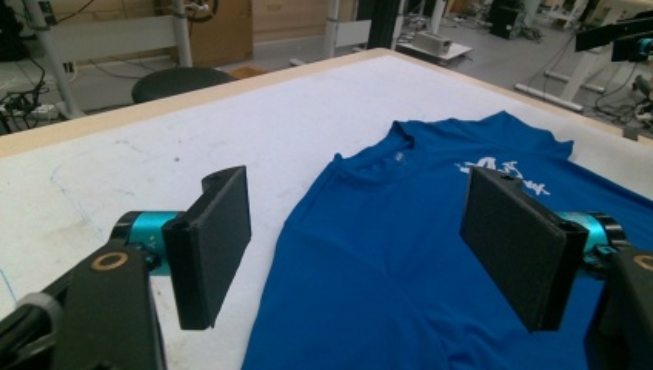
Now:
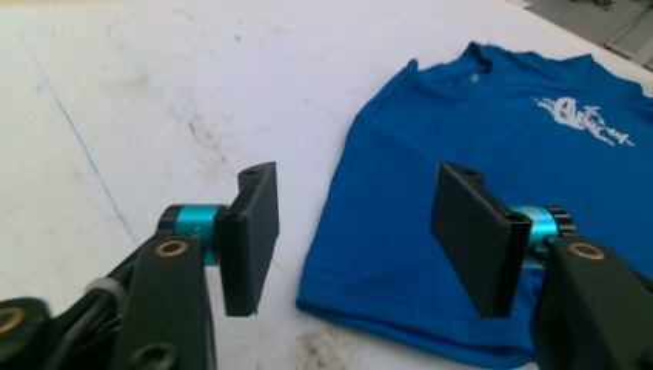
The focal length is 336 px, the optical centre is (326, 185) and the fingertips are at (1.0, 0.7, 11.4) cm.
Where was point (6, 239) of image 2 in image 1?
out of view
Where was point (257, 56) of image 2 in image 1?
[195, 174]
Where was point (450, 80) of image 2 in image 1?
[376, 163]
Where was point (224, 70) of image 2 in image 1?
[162, 196]
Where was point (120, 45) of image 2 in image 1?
[63, 189]
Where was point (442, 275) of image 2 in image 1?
out of view
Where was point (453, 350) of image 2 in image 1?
out of view
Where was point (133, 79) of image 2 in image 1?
[73, 224]
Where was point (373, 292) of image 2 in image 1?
out of view
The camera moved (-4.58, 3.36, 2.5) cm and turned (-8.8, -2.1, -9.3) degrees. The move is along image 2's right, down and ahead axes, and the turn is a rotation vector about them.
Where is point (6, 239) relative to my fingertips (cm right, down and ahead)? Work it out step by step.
In image 1: out of view, so can't triangulate
Estimated depth: about 14.4 cm
Right of the camera: about -13.9 cm
Down from the camera: about 2.4 cm
From the fingertips = (right, down, depth) - fingertips = (-13.9, 2.4, 14.4) - (1.0, 0.7, 11.4) = (-14.9, 1.7, 3.0) cm
Is that point where the fingertips would close? no
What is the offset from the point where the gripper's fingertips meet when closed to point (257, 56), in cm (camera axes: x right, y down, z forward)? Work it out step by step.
In image 1: (195, 174)
Lens distortion: small
With the camera's turn undone = (195, 174) rotated by (8.8, 2.1, 9.3) degrees = (214, 102)
Shift in y = 102 - 56 = 46 px
Pixels from centre = 102 - 185 = -83 px
Depth = (focal length * move down - pixels from centre * move ahead) / shift = (336 * 3.36 - (-83) * 2.5) / 46 = (1128.96 - (-207.5)) / 46 = 1336.46 / 46 = 29.1 cm
Right of the camera = (x - centre x) * depth / focal length = (257 - 326) * 29.1 / 336 = -6.0 cm
Down from the camera = (y - centre y) * depth / focal length = (56 - 185) * 29.1 / 336 = -11.2 cm
From the fingertips = (right, down, depth) - fingertips = (-6.0, -11.2, 29.1) - (1.0, 0.7, 11.4) = (-7.0, -11.9, 17.7) cm
Is that point where the fingertips would close? no
